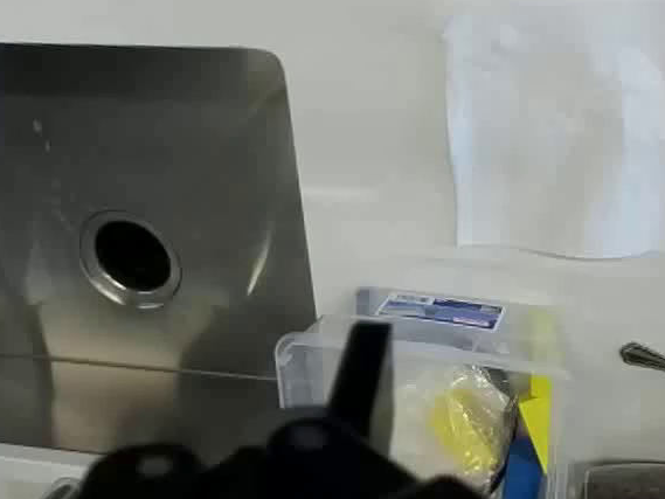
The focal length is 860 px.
1. which is nearer, pixel [636, 271] or pixel [69, 139]
Pixel [636, 271].
2. What's the extra depth of pixel [233, 372] beyond pixel [528, 387], in m?
0.220 m.
3. the depth at pixel [497, 409], in m?
0.661 m.
4. So how far away from us is pixel [90, 35] in this picture, in m?
0.653 m.
5. Camera-to-pixel [341, 205] range, in m?
0.646 m.
6. Give the 3D distance separating pixel [341, 205] and pixel [90, 35]. Answer in m.
0.215 m.
